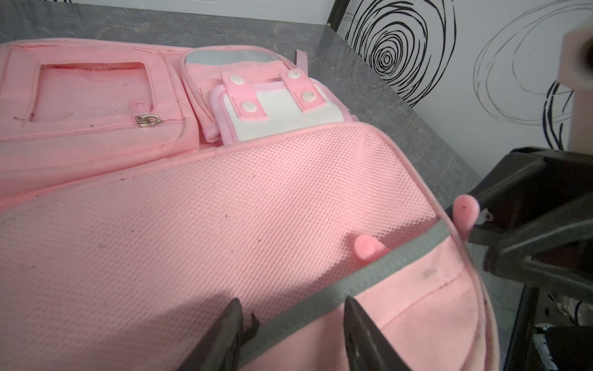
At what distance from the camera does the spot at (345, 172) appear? Depth: 13.6 cm.
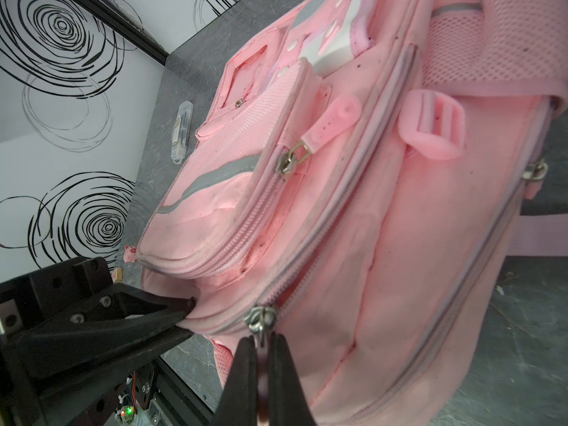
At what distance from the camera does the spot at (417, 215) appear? Depth: 12.2 cm.
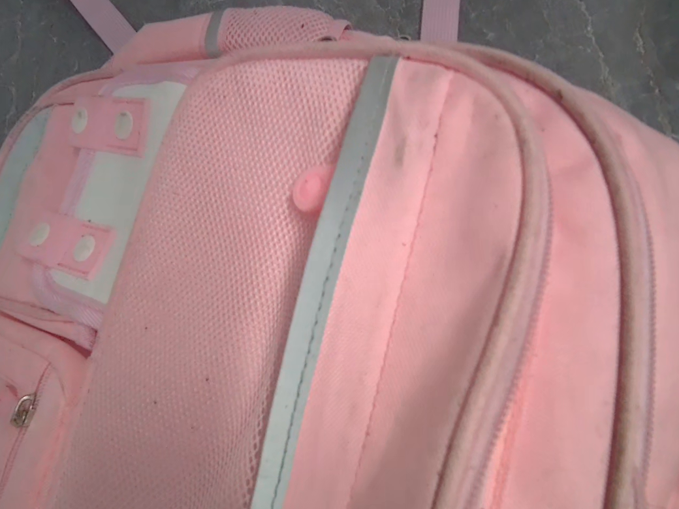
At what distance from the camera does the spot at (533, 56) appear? Depth: 29.6 cm.
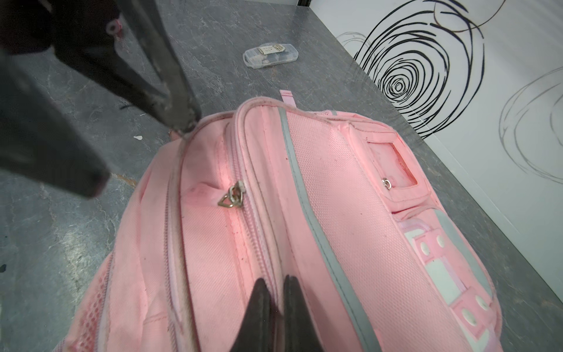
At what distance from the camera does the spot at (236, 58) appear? Depth: 41.4 cm.
